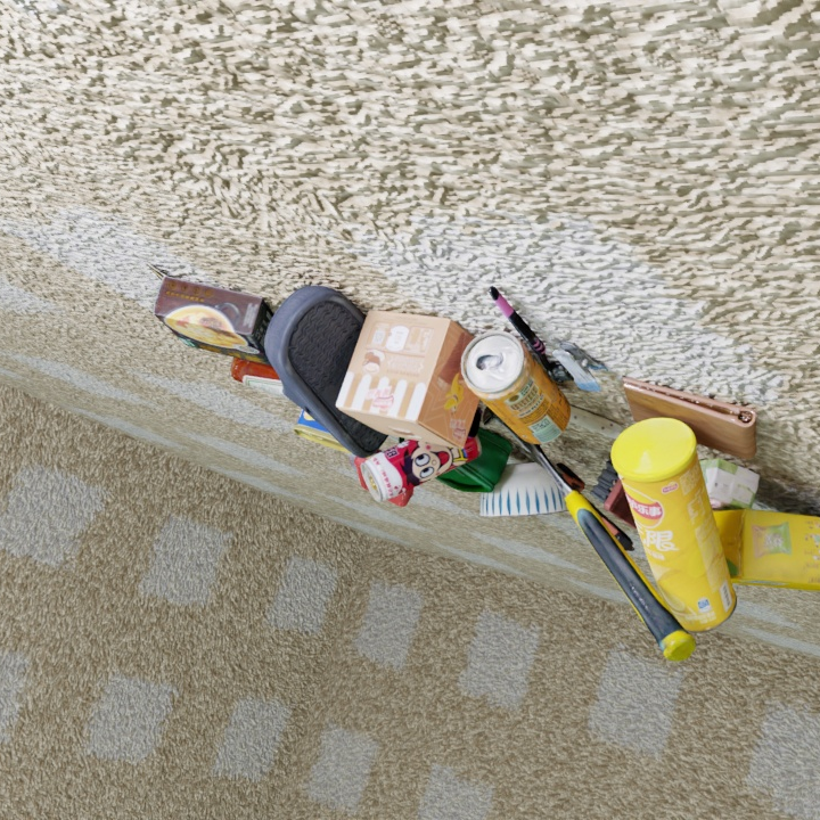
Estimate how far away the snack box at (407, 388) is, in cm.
91.8
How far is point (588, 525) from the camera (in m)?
0.969
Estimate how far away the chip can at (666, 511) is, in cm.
93.1
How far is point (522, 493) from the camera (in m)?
1.311
